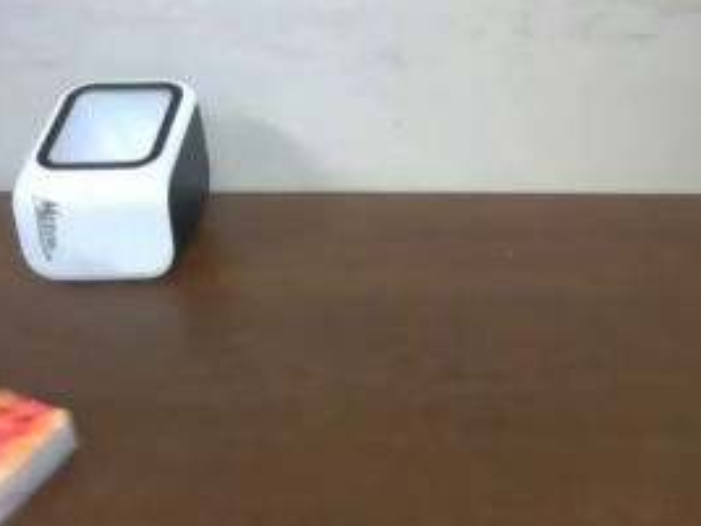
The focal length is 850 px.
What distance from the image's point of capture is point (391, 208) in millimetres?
617

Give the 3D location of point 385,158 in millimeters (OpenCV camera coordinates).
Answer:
(28, -76, 632)

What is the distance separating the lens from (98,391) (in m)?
0.450

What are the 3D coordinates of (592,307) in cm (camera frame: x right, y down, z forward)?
(13.9, 2.5, 47.1)

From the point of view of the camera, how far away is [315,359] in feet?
1.483

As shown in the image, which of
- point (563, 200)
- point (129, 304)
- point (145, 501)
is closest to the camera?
point (145, 501)

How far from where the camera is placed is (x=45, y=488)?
1.269 feet

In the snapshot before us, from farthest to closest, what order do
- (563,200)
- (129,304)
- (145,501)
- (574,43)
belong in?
(563,200), (574,43), (129,304), (145,501)

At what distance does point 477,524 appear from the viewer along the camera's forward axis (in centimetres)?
33.2

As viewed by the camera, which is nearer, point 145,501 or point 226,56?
point 145,501

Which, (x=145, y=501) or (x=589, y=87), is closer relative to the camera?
(x=145, y=501)

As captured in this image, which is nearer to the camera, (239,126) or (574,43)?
(574,43)

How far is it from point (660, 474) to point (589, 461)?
0.102ft

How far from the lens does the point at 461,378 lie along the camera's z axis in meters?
0.422

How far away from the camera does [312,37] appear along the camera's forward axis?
0.603 meters

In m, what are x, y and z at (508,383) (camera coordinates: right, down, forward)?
(0.079, 0.060, 0.415)

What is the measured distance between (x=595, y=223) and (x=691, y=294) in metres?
0.110

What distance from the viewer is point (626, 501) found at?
33.1 cm

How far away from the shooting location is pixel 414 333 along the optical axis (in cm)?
46.5

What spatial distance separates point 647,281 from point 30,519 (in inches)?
13.36

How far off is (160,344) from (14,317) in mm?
98

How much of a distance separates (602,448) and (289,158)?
360mm

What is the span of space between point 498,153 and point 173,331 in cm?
26.2
